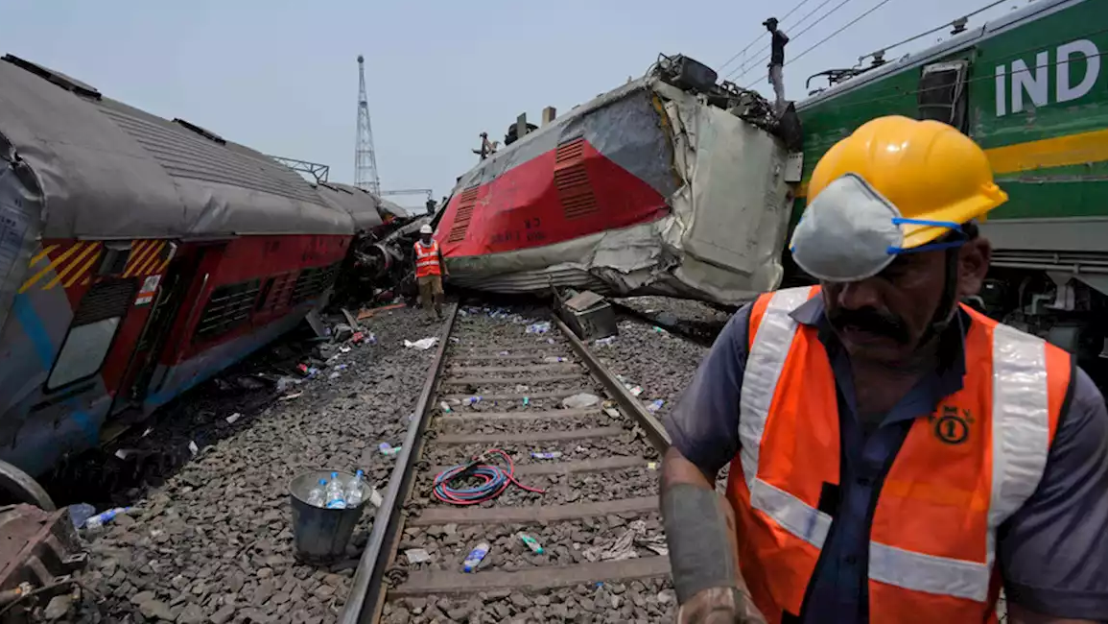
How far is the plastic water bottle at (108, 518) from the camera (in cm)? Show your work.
Opposite edges: (84, 526), (128, 508)
Physical size ≈ 28.0 cm
Size in the image = √((128 − 84)² + (526 − 508)²) = 48 px
Focal length ≈ 620 px
Depth = focal length × physical size ÷ size in the image = 620 × 28.0 ÷ 48 = 361.7 cm
